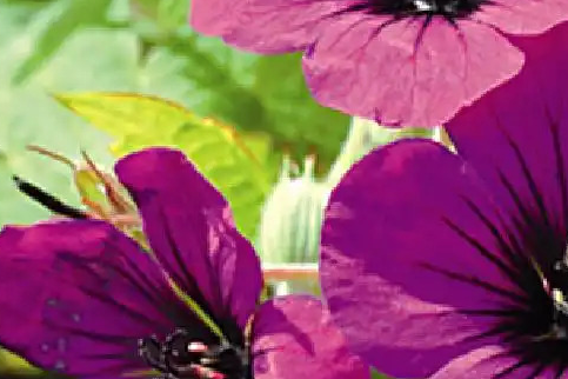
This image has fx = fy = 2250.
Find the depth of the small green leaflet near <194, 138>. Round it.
about 16 cm
